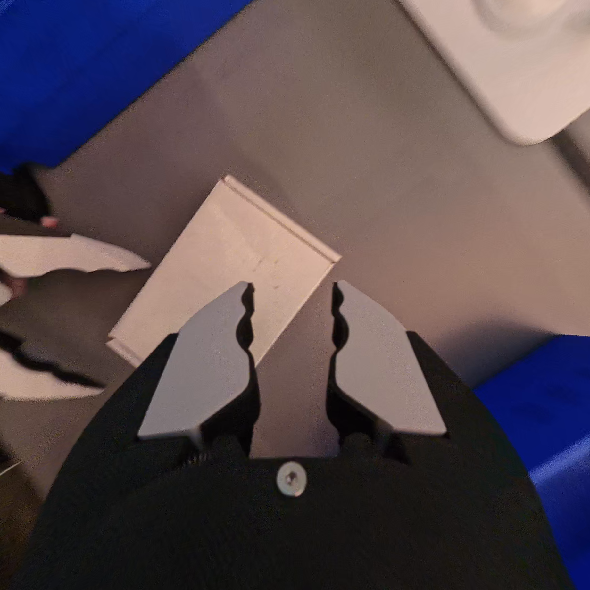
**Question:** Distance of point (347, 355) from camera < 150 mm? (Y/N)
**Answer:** Y

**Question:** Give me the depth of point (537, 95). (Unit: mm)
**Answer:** 222 mm

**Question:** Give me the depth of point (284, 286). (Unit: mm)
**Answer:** 191 mm

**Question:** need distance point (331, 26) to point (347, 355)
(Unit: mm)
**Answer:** 299 mm

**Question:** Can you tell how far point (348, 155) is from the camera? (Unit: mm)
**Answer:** 237 mm

